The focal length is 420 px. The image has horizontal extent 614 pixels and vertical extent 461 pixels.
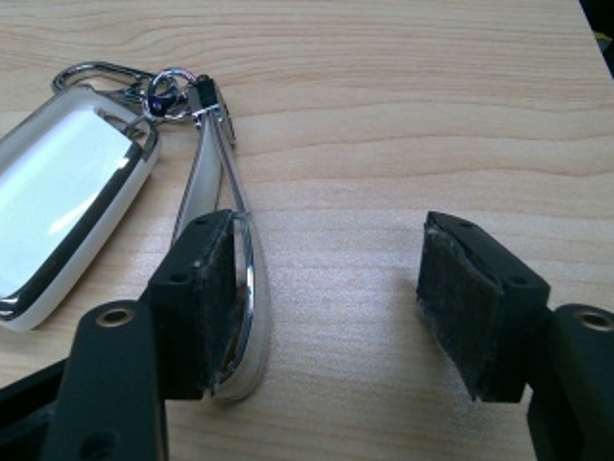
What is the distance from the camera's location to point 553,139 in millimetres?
140

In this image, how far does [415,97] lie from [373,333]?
3.41 inches

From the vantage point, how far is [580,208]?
0.126 m

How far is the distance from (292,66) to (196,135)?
0.152ft

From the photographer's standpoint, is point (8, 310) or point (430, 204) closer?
point (8, 310)

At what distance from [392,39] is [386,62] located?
1.4 centimetres

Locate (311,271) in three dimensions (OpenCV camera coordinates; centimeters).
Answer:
(0.1, 1.1, 11.3)

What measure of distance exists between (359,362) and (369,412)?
1.1 cm

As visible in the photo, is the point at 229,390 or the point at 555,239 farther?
the point at 555,239

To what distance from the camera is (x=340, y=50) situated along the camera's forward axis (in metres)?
0.158

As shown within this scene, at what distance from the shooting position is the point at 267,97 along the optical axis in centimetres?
14.5

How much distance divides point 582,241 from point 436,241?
61 millimetres

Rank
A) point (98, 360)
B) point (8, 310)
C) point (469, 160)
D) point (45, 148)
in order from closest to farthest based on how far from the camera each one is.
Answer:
point (98, 360) < point (8, 310) < point (45, 148) < point (469, 160)

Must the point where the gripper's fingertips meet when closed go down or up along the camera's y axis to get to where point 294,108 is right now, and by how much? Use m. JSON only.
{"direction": "up", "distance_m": 0.048}

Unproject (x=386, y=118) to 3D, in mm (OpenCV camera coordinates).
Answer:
(27, -38, 142)

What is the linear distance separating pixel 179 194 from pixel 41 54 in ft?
0.290

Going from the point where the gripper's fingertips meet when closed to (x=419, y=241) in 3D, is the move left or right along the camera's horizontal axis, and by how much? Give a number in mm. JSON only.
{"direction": "right", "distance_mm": 26}

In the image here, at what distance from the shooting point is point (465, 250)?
0.079 metres

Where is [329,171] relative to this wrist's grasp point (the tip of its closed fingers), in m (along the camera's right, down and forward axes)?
(0.001, -0.025, 0.017)

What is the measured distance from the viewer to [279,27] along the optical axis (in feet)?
0.538

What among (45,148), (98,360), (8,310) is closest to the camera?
(98,360)

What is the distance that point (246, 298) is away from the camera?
0.090 m

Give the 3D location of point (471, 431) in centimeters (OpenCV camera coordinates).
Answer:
(3.7, 4.5, 9.5)

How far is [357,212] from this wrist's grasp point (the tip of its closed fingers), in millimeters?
18

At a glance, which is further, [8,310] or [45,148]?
[45,148]

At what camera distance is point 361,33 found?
16.4 cm

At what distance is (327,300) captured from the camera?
0.358ft
